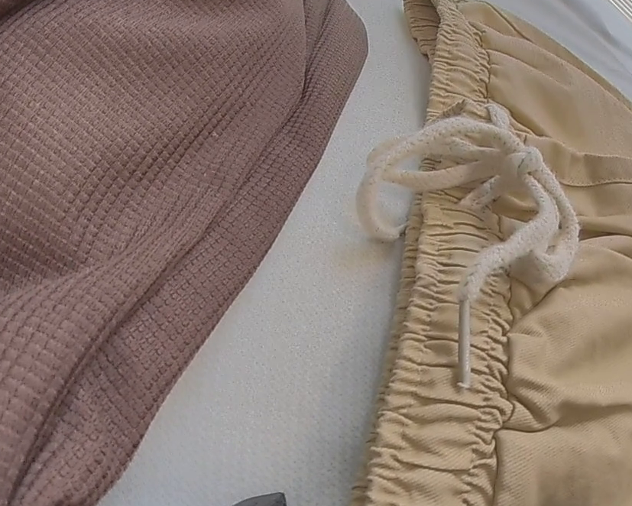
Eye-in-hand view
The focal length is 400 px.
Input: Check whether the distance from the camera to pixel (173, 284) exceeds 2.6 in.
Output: yes
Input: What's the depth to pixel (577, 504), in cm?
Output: 7.9 cm
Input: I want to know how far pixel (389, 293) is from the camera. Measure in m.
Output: 0.127 m
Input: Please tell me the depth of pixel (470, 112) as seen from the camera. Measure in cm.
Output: 13.9 cm
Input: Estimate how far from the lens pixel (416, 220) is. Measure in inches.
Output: 5.6 in
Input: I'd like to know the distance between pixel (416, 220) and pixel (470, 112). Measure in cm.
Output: 4.6 cm
